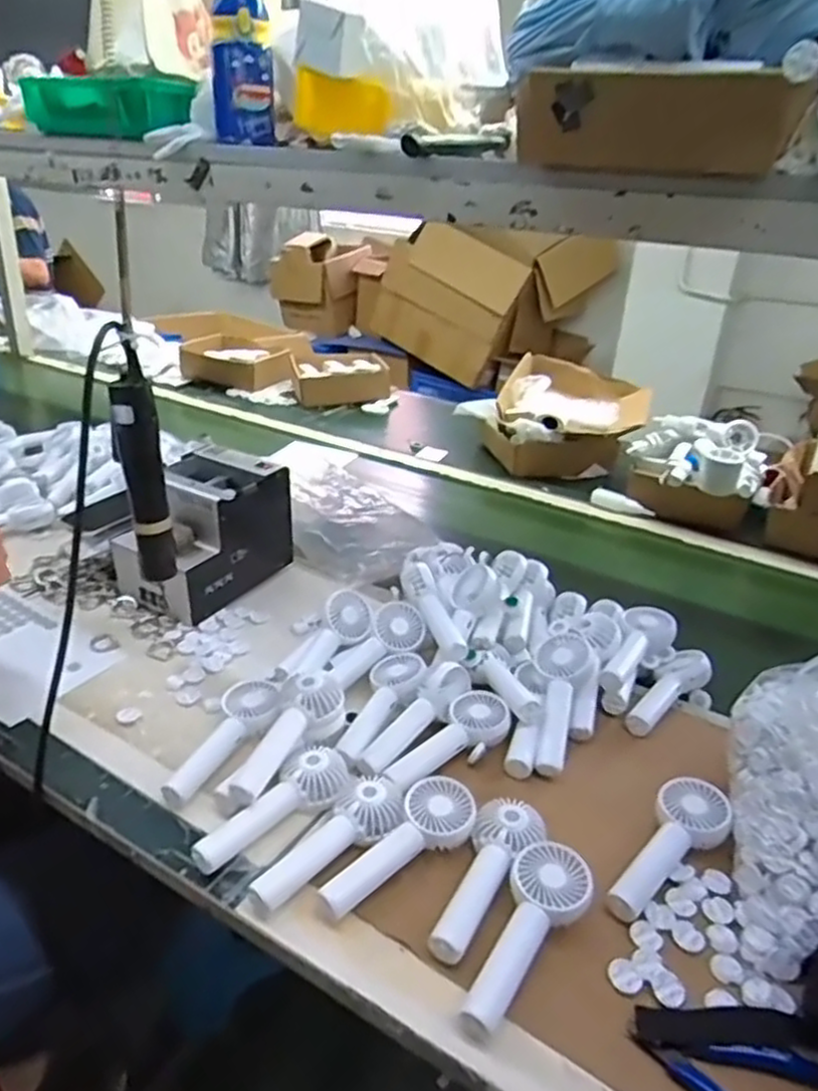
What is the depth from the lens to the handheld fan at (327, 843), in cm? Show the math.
Opposite edges: (250, 898), (397, 789)
True span parallel to the image plane ≈ 14.3 cm
Span in pixels = √((397 - 250)² + (898 - 789)²) = 183 px
Focal length ≈ 730 px
Distance = focal length · true span / span in pixels = 730 · 14.3 / 183 = 57.0 cm
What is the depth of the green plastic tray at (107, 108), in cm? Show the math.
Opposite edges: (23, 108), (190, 108)
True span parallel to the image plane ≈ 21.1 cm
Span in pixels = 190 - 23 = 167 px
Distance = focal length · true span / span in pixels = 730 · 21.1 / 167 = 92.2 cm
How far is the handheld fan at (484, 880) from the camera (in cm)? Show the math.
Opposite edges: (529, 804), (429, 950)
True span parallel to the image plane ≈ 13.4 cm
Span in pixels = √((529 - 429)² + (950 - 804)²) = 177 px
Distance = focal length · true span / span in pixels = 730 · 13.4 / 177 = 55.3 cm
